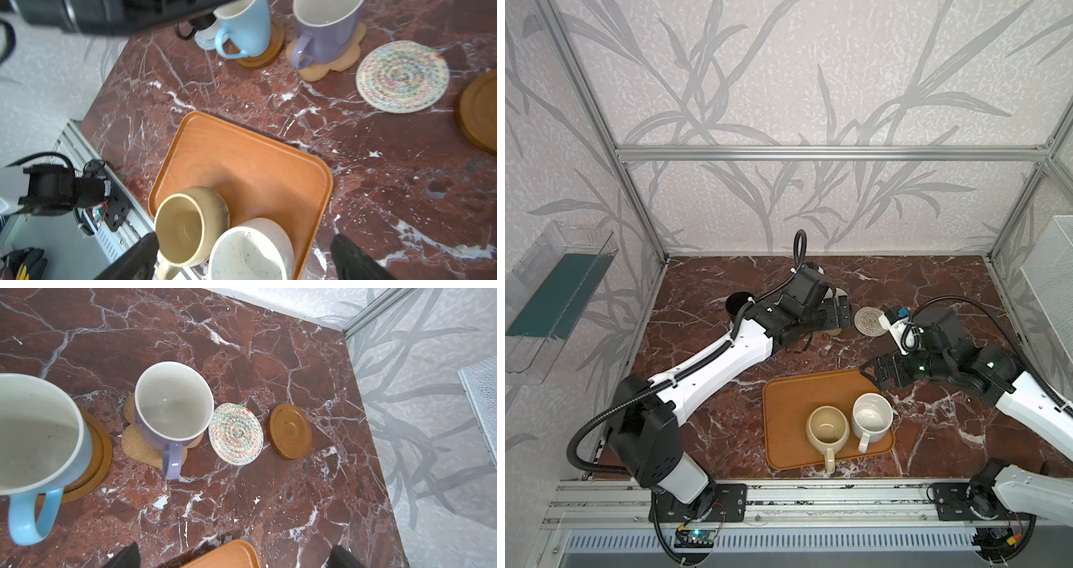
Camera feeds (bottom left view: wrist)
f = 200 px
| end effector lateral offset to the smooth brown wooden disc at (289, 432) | right 4.7 inches |
